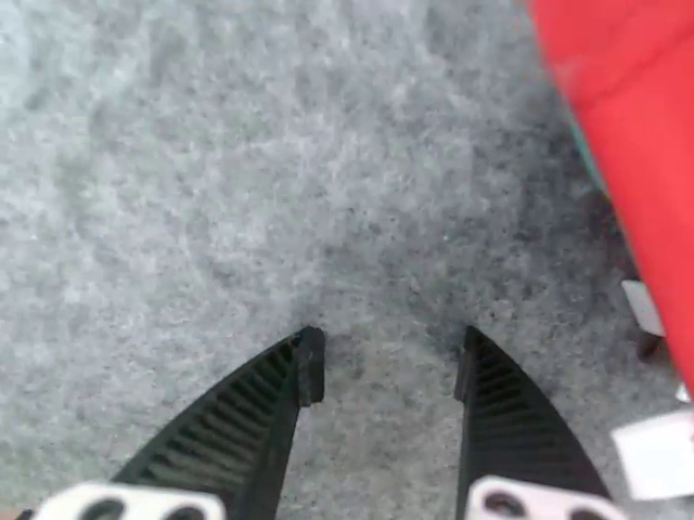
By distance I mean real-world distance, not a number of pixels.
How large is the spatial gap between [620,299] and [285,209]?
111 millimetres

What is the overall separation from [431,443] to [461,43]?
133 mm

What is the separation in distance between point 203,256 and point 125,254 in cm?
2.5

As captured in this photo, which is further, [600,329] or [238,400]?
[600,329]

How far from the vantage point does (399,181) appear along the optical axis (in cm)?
14.8

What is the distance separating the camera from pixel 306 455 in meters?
0.179

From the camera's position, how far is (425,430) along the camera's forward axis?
176 mm

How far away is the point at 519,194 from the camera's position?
0.149 m

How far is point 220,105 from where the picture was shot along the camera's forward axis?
142mm

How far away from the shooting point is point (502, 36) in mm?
134

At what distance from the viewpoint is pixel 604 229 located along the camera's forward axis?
15.3cm

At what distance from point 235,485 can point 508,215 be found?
11.0cm

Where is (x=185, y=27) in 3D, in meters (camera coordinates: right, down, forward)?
(-0.043, -0.063, 0.135)

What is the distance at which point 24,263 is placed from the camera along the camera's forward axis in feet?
0.516

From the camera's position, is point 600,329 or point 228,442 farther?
point 600,329

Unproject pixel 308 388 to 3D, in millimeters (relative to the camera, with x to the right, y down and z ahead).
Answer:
(-8, 33, 124)

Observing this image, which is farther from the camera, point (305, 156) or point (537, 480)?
point (305, 156)
